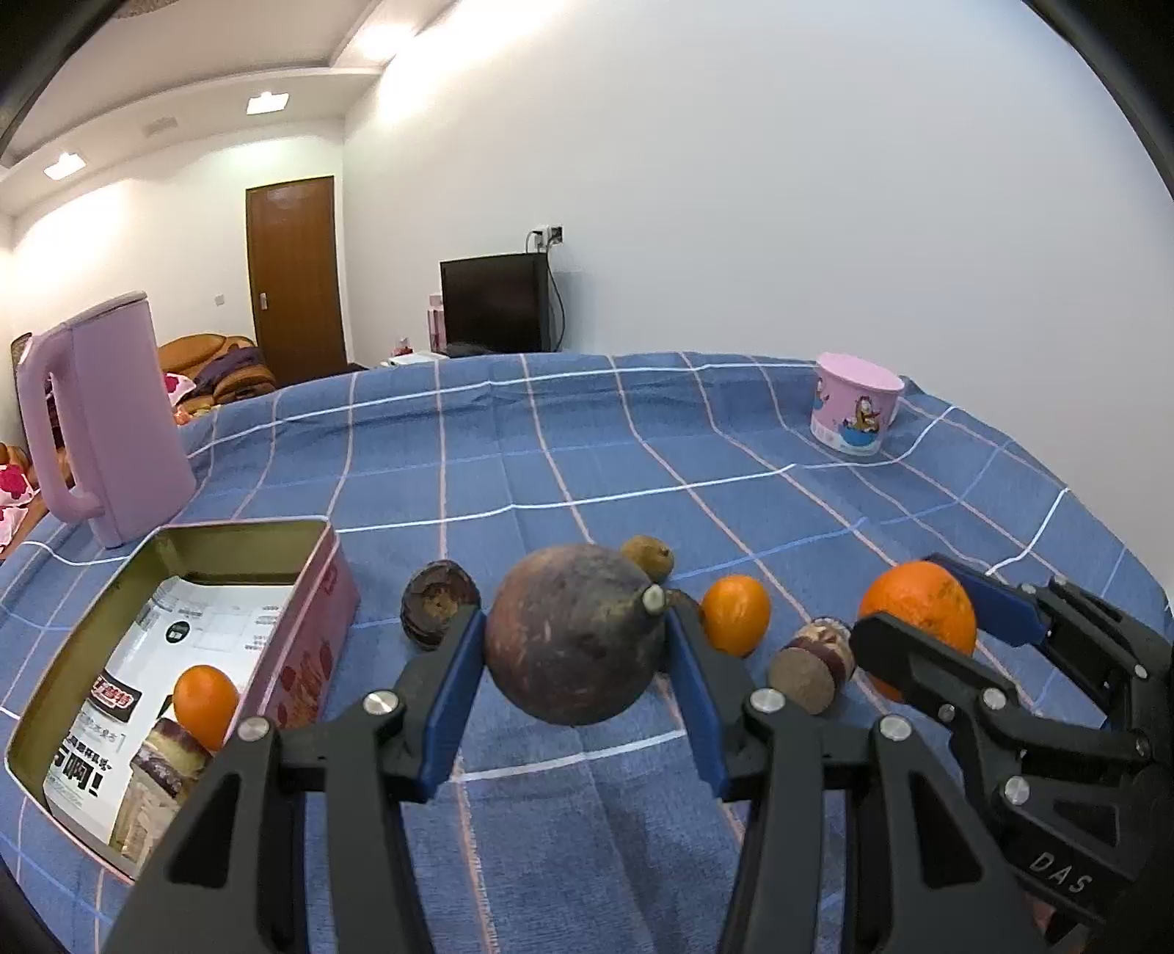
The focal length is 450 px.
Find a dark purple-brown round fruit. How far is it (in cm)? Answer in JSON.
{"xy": [577, 627], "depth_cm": 9.7}
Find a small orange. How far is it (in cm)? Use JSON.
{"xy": [735, 607], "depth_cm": 18.5}
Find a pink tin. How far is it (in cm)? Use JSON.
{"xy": [853, 409], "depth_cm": 37.7}
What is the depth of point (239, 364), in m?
2.54
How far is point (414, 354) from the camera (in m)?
2.16
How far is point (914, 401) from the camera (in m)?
0.42
